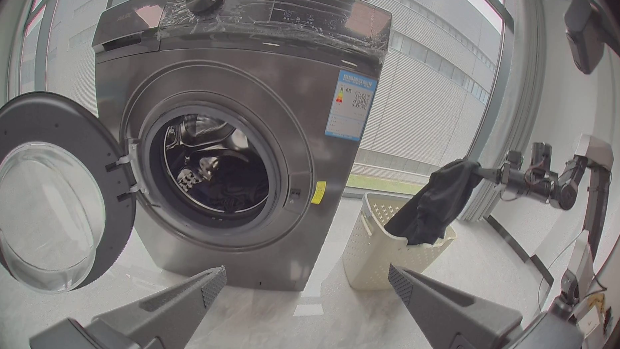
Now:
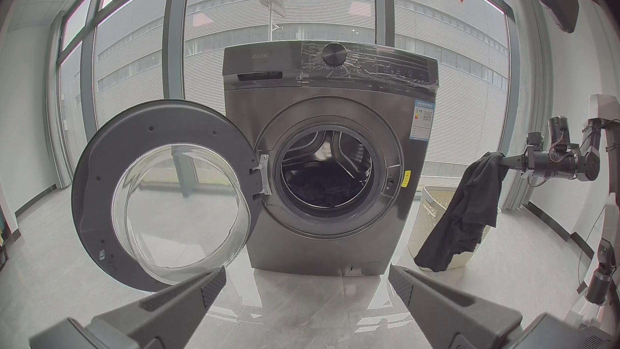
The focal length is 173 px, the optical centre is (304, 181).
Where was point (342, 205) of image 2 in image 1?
[242, 212]
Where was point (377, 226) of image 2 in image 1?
[282, 245]
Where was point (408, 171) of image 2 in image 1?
[322, 183]
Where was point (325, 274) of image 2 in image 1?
[233, 284]
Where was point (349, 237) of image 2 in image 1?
[249, 253]
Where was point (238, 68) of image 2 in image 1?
[105, 36]
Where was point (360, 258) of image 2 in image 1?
[268, 274]
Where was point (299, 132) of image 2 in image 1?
[163, 115]
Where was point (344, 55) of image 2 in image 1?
out of view
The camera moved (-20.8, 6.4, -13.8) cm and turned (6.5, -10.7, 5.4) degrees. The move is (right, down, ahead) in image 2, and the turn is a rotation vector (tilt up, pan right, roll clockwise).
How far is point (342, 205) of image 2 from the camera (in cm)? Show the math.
In image 1: (242, 212)
Lens distortion: small
Corrected for the turn = (242, 212) rotated by (-6.5, 10.7, -5.4) degrees = (279, 235)
Disparity in x = 279 - 342 = -63 px
Pixels from centre = 279 - 304 = -25 px
Depth = (focal length * move right - pixels from centre * move ahead) / disparity = (173 * (-20.8) - (-25) * (-13.8)) / (-63) = (-3598.4 - 345) / (-63) = -3943.4 / (-63) = 62.6 cm
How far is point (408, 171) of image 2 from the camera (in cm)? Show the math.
In image 1: (322, 183)
Lens distortion: too large to triangulate
Estimated depth ≈ 46.9 cm
